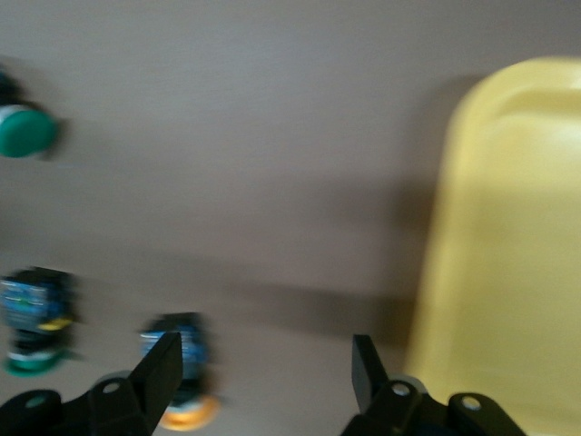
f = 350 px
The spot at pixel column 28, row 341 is 0.03 meters above the table.
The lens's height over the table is 0.23 meters.
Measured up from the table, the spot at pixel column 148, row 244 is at 0.00 meters.
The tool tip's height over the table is 0.09 meters.
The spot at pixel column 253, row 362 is 0.00 meters above the table.
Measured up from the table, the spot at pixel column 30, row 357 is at 0.03 meters.
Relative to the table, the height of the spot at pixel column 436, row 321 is 0.03 meters.
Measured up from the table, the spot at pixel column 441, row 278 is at 0.03 meters.
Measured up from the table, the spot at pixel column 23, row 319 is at 0.03 meters.
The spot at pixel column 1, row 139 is 0.03 meters above the table.
